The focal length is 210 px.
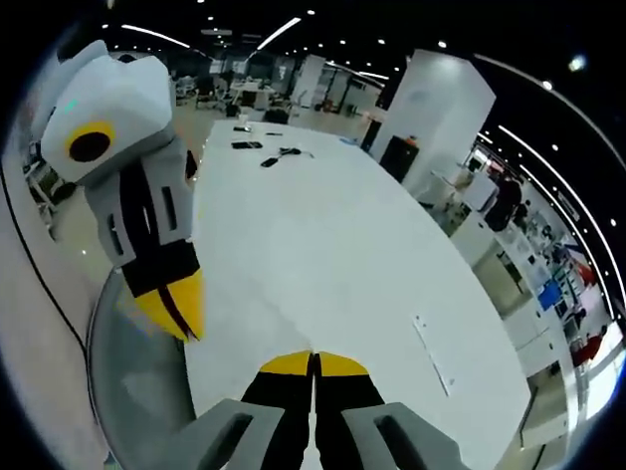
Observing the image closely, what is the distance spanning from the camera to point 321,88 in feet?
17.04

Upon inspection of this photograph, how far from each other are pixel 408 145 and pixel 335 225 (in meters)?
2.28

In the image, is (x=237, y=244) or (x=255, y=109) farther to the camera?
(x=255, y=109)

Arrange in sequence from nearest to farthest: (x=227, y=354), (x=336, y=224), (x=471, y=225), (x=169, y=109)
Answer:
1. (x=169, y=109)
2. (x=227, y=354)
3. (x=336, y=224)
4. (x=471, y=225)

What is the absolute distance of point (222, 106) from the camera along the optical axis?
14.534 feet

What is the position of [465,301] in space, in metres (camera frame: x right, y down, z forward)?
(0.615, 0.255, 0.653)

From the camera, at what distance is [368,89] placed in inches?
198.03

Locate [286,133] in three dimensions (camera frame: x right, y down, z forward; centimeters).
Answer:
(-18.8, -71.8, 135.9)

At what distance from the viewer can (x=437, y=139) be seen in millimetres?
2308

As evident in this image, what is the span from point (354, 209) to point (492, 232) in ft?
6.82

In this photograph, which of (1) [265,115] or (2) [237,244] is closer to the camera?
(2) [237,244]

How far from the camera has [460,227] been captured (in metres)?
2.14

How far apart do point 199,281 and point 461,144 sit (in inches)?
144.22

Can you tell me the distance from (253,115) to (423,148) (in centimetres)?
379.1

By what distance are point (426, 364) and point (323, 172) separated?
0.92m

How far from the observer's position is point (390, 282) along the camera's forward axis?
602mm

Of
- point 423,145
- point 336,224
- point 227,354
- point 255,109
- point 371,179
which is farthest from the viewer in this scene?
point 255,109

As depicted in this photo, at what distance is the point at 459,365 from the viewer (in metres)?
0.43

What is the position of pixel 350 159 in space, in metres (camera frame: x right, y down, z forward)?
(0.250, -0.503, 1.325)

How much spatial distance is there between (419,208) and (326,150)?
68.8 centimetres

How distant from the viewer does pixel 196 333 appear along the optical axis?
114 millimetres

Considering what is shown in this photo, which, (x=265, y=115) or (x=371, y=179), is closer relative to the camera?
(x=371, y=179)

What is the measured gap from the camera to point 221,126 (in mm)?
1194
